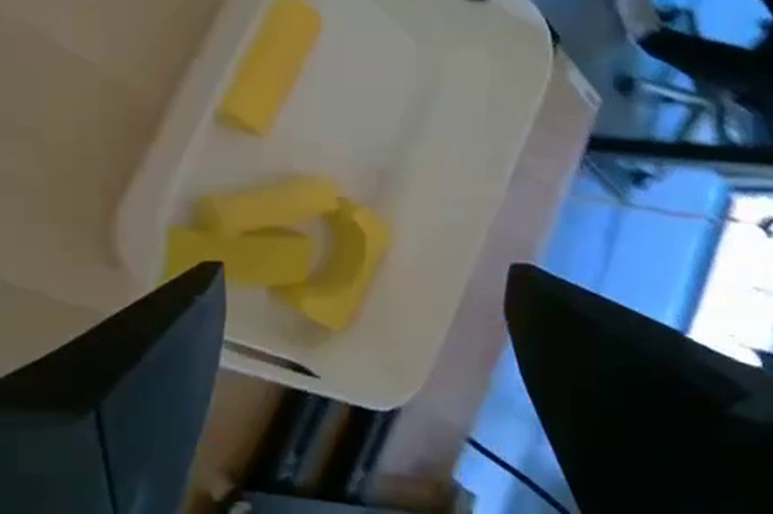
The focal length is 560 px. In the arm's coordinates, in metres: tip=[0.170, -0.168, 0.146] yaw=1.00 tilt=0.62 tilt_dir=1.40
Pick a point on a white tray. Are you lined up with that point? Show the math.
White tray: pixel (408, 116)
Spot straight below the gripper: (140, 204)
Offset right in the picture: about 0.157 m
Offset up in the picture: about 0.041 m
Picture right, in the arm's axes = (cos(yaw), sin(yaw)) = (cos(1.00), sin(1.00)) = (0.540, 0.841)
Picture up, in the arm's axes = (-sin(yaw), cos(yaw)) = (-0.841, 0.540)
Move = offset right * picture right + offset up * picture up = 0.157 * (0.540, 0.841) + 0.041 * (-0.841, 0.540) = (0.050, 0.154) m
Target = tip + move = (0.170, -0.168) + (0.050, 0.154) = (0.220, -0.014) m
Length of the move = sqrt(0.050^2 + 0.154^2) = 0.162 m
Lined up (within 0.02 m)? 0.162 >= 0.02, so no
